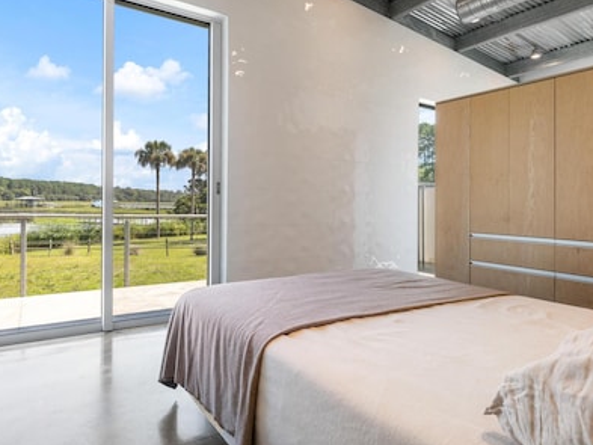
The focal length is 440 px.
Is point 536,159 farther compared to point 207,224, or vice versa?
point 207,224

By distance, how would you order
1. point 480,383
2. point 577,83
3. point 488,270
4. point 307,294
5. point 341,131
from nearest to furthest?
point 480,383 → point 307,294 → point 577,83 → point 488,270 → point 341,131

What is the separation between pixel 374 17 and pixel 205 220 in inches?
120

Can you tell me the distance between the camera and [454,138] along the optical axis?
375 centimetres

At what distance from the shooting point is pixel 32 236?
3.56 m

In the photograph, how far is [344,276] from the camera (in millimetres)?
2678

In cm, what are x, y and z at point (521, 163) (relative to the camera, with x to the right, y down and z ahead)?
(168, -45, 326)

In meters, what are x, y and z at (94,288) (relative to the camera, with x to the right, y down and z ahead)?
(-1.68, 0.54, 3.77)

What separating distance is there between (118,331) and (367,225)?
2.75m

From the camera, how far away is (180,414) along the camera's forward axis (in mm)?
2376

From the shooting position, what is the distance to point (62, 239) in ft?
11.9

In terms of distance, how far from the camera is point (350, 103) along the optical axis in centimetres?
485

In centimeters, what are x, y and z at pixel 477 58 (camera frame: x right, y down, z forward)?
(255, -232, 605)

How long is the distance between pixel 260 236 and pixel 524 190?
2269 mm

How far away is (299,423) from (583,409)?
31.4 inches

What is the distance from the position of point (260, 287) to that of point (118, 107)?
2271mm

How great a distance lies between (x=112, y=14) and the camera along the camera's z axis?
3.58 m

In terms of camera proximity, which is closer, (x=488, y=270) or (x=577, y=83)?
(x=577, y=83)

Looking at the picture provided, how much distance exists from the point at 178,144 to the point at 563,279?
326cm

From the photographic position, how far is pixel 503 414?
3.10 ft

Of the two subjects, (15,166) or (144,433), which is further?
(15,166)

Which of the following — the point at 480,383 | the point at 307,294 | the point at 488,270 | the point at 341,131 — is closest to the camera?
the point at 480,383

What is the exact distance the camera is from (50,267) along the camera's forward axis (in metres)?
3.71
